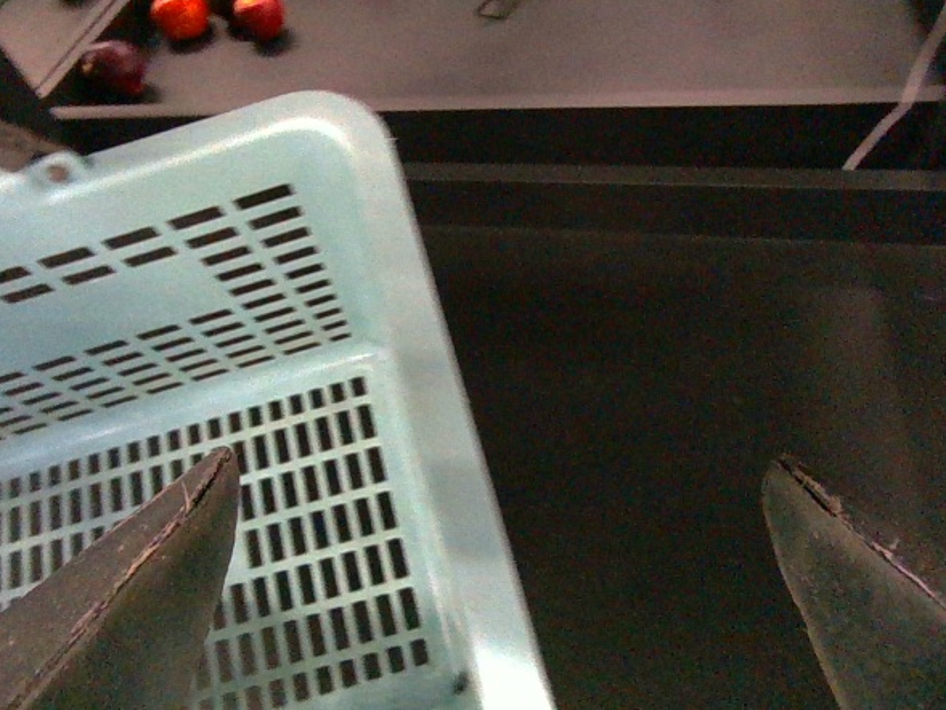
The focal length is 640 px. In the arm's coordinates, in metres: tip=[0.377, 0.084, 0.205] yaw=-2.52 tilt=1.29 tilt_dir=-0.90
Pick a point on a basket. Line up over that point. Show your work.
Basket: at (171, 296)
Where the gripper would land: (533, 658)
Gap right in the image ~ -0.162 m
Gap up in the image ~ 0.171 m
Image right, in the arm's axes = (cos(yaw), sin(yaw)) = (cos(-2.52), sin(-2.52)) = (-0.813, -0.582)
Image up, in the arm's axes = (-sin(yaw), cos(yaw)) = (0.582, -0.813)
Move = gap right * image right + gap up * image up = -0.162 * (-0.813, -0.582) + 0.171 * (0.582, -0.813) = (0.231, -0.045) m
Target = tip + move = (0.377, 0.084) + (0.231, -0.045) = (0.608, 0.039) m
Distance to move = sqrt(0.231**2 + (-0.045)**2) = 0.235 m
Lined up to begin with (within 0.02 m)? 0.235 >= 0.02, so no
